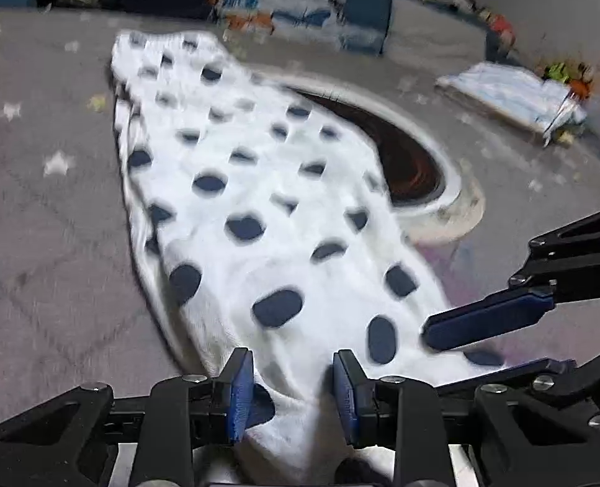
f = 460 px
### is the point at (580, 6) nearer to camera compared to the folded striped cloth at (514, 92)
No

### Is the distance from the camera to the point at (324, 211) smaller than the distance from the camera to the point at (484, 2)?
Yes

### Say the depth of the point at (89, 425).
3.0 inches

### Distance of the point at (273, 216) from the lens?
10.0 inches

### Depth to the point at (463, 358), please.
8.0 inches

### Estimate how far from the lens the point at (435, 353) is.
7.9 inches

